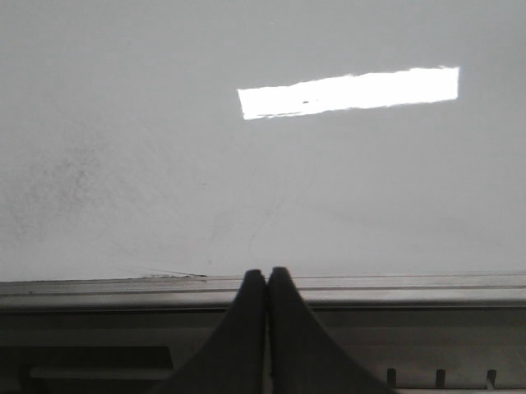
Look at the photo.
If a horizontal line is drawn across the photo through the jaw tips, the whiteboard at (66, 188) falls above it.
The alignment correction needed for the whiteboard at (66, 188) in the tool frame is 16 centimetres to the left and 4 centimetres down.
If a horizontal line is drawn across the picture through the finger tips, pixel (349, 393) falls below it.
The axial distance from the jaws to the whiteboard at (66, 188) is 21 centimetres.
